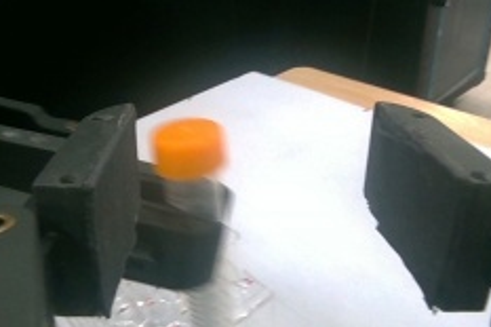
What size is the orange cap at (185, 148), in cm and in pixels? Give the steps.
True span ≈ 2.0 cm
Endpoints: (154, 148), (224, 148)
Span in pixels = 224 - 154 = 70 px
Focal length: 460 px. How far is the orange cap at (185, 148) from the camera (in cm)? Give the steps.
Distance from the camera = focal length · true span / span in pixels = 460 · 2.0 / 70 = 13.1 cm
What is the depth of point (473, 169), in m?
0.075
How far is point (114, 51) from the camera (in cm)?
111.1
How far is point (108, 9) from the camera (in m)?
1.064
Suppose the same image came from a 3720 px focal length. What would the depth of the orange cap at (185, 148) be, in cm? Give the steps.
Distance from the camera = focal length · true span / span in pixels = 3720 · 2.0 / 70 = 106.3 cm
